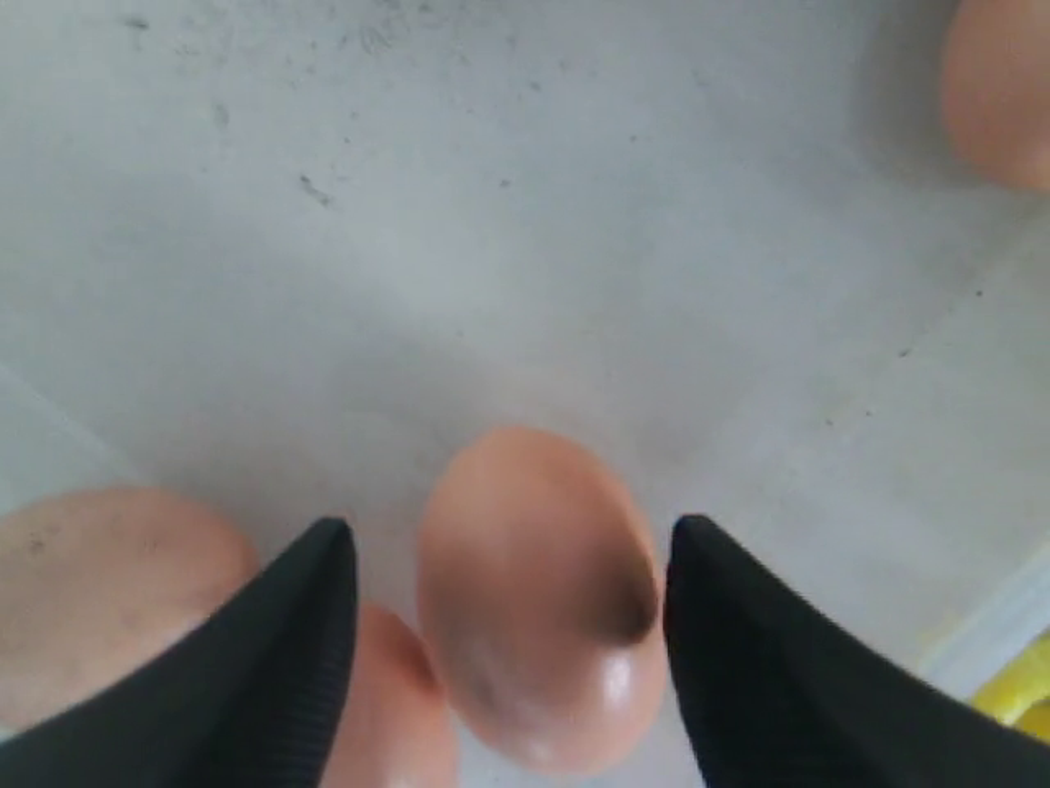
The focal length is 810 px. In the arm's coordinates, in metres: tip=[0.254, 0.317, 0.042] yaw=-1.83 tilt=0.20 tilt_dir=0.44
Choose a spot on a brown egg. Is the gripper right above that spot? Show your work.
Brown egg: at (542, 591)
Going straight down, the gripper lands at: (529, 534)
Error right in the image: about 0.003 m
Error up in the image: about -0.007 m
Image right, in the arm's axes = (cos(yaw), sin(yaw)) = (cos(-1.83), sin(-1.83)) = (-0.256, -0.967)
Image up, in the arm's axes = (-sin(yaw), cos(yaw)) = (0.967, -0.256)
Move = error right * image right + error up * image up = 0.003 * (-0.256, -0.967) + (-0.007) * (0.967, -0.256) = (-0.008, -0.001) m
Goal = tip + move = (0.254, 0.317) + (-0.008, -0.001) = (0.246, 0.316) m
Distance to move = sqrt((-0.008)^2 + (-0.001)^2) = 0.008 m
Lined up (within 0.02 m)? 0.008 < 0.02, so yes
